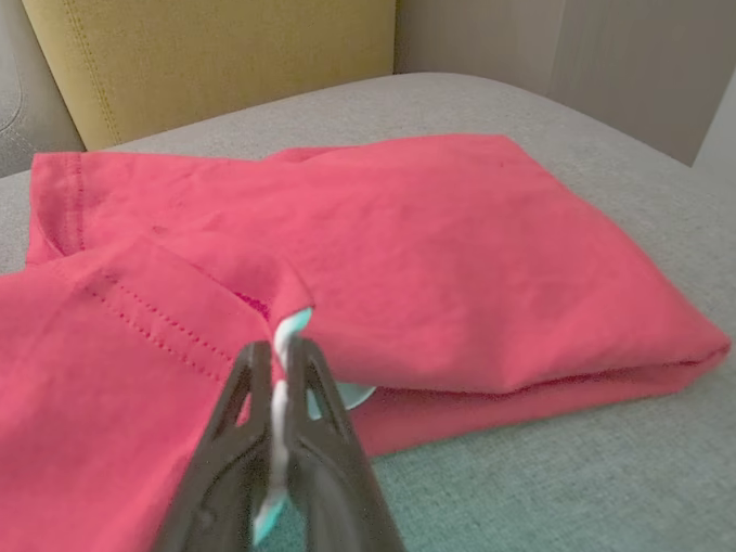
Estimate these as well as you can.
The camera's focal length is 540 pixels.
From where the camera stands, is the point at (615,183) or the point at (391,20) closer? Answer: point at (615,183)
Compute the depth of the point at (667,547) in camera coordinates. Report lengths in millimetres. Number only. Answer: 142
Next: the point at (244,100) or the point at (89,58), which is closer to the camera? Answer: point at (89,58)
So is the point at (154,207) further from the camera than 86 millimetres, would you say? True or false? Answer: true
